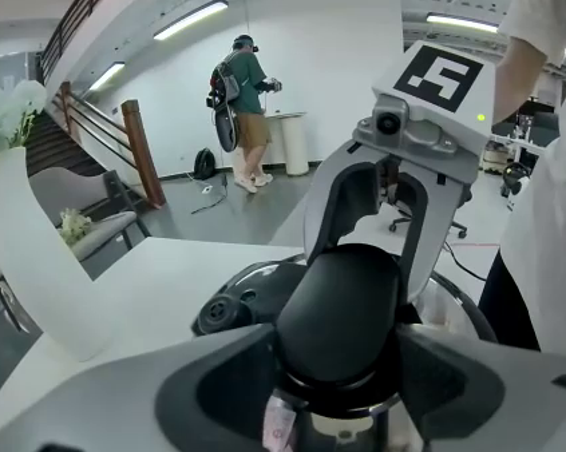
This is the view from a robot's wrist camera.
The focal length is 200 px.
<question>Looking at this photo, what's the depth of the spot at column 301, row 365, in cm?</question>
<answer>7.6cm</answer>
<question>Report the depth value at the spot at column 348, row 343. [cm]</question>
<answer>7.9cm</answer>
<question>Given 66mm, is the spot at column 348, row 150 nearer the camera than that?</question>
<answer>no</answer>
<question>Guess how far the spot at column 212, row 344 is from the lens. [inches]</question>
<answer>2.7in</answer>
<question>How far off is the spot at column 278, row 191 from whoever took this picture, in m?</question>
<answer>2.284m</answer>
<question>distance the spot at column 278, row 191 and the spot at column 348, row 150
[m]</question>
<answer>2.161m</answer>
